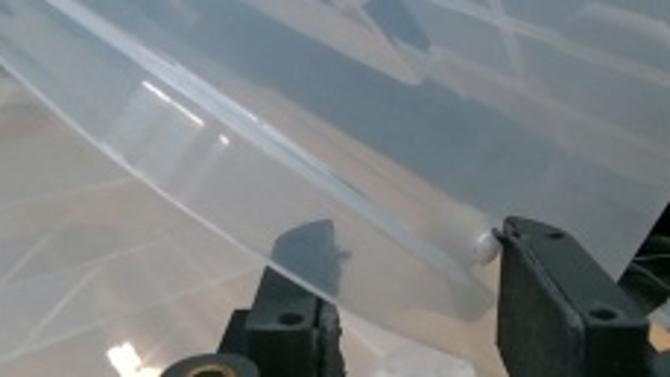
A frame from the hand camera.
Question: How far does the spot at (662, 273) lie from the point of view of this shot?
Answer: Somewhere near 71.1 inches.

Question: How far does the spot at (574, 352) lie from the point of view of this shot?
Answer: Somewhere near 2.9 inches.

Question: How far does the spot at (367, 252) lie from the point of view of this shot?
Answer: Somewhere near 3.8 inches.

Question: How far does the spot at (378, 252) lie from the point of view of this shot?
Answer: Somewhere near 3.8 inches.

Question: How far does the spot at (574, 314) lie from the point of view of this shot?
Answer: Somewhere near 3.0 inches.

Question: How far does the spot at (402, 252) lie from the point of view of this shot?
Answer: Somewhere near 3.8 inches.

